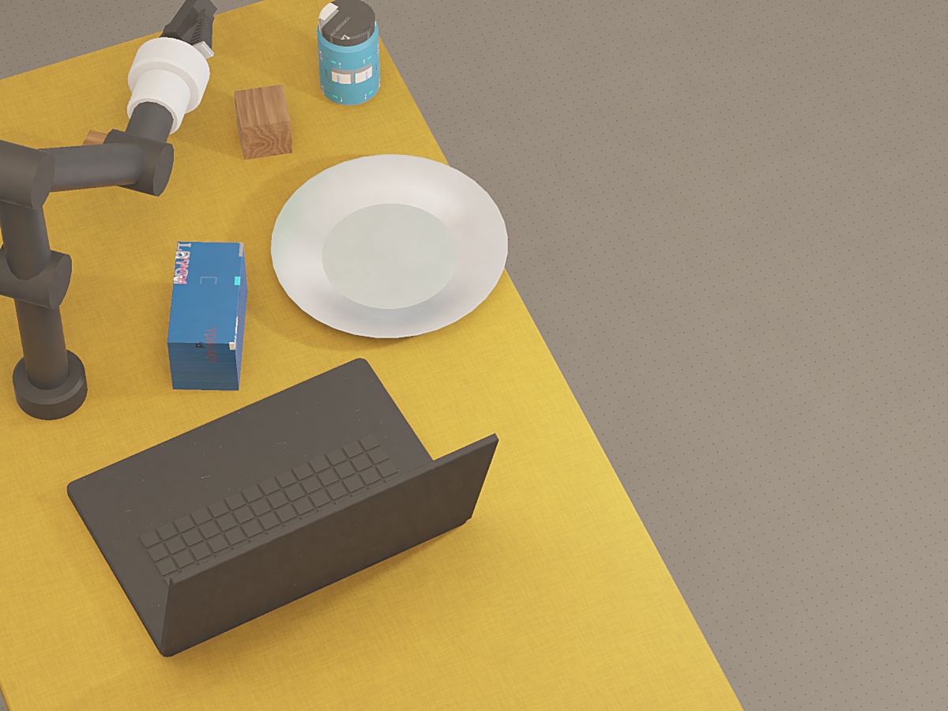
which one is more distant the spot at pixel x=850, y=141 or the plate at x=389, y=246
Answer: The spot at pixel x=850, y=141.
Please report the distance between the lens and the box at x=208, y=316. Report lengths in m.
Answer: 3.56 m.
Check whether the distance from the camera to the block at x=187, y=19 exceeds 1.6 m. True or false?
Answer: True.
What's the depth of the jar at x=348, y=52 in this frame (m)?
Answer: 3.77 m.
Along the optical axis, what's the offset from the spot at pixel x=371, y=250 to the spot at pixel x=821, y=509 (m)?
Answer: 0.73 m.
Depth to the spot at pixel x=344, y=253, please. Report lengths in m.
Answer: 3.71 m.
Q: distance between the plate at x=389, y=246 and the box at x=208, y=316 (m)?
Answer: 0.25 m.
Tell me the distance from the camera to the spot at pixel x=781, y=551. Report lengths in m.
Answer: 4.41 m.
